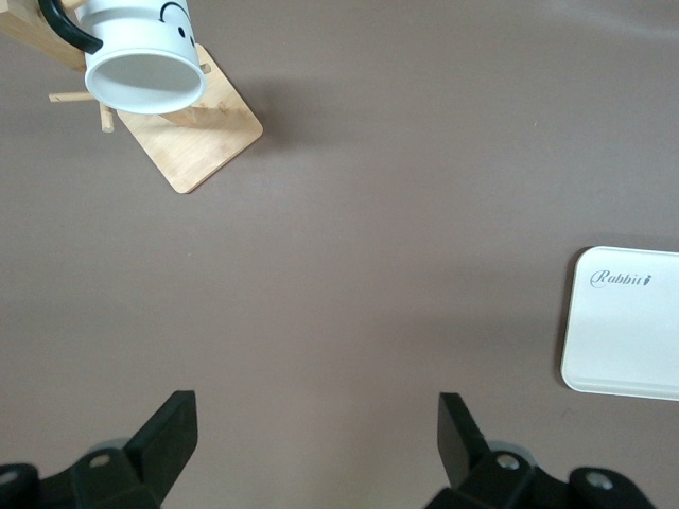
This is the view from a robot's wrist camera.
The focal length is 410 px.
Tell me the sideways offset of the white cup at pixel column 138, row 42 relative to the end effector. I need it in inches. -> 5.5 in to the left
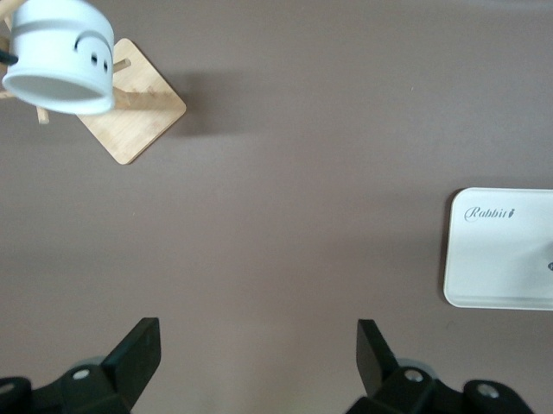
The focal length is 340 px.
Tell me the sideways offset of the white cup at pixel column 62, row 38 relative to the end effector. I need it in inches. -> 7.1 in to the left
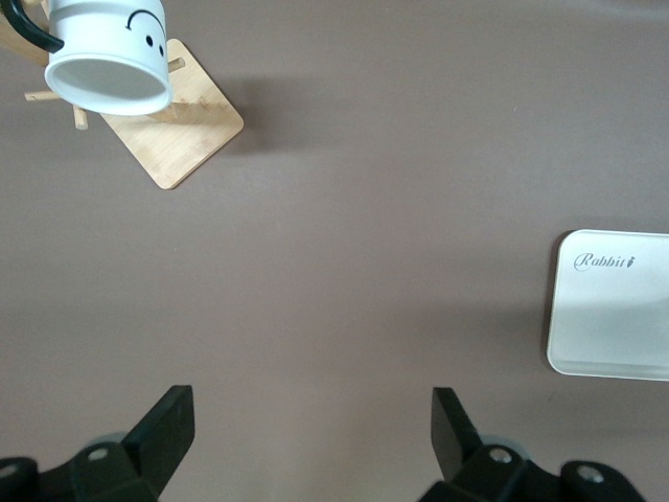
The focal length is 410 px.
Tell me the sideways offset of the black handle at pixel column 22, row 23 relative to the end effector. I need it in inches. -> 8.0 in to the left
